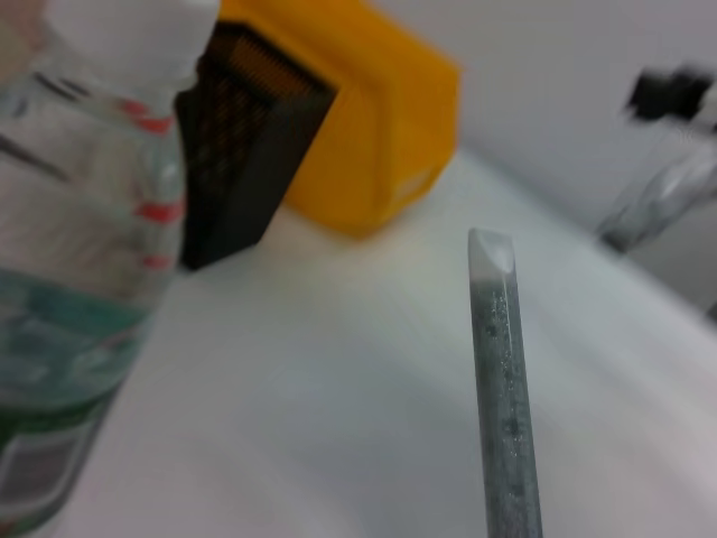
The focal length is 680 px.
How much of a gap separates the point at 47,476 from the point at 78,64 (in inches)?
4.56

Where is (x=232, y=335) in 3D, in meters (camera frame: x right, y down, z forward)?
(-0.060, 0.032, 0.343)

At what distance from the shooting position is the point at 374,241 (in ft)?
1.61

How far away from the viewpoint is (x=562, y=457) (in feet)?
1.28

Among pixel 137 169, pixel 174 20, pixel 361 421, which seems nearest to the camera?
pixel 174 20

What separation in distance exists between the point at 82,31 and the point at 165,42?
1.5cm

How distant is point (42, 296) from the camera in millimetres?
158

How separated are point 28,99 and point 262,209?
0.26 m

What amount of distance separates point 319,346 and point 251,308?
0.138 ft

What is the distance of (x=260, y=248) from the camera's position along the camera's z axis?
1.367 feet

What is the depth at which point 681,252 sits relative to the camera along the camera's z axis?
846 mm

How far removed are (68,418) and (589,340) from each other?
1.413ft

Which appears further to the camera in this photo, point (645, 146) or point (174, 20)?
point (645, 146)

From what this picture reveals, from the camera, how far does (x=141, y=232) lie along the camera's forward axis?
0.16m

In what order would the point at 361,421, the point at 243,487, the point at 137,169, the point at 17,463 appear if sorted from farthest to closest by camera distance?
1. the point at 361,421
2. the point at 243,487
3. the point at 17,463
4. the point at 137,169

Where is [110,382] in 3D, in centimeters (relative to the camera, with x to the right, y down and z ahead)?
(-6.4, 2.9, 18.2)

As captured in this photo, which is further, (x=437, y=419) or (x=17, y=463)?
(x=437, y=419)

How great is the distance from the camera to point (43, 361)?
0.544 feet

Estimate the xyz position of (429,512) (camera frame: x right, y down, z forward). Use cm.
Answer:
(3.5, 10.8, 30.8)

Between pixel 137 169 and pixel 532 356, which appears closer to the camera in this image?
pixel 137 169

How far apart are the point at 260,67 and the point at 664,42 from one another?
552mm

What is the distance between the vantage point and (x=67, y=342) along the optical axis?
0.546ft

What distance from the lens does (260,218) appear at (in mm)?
407
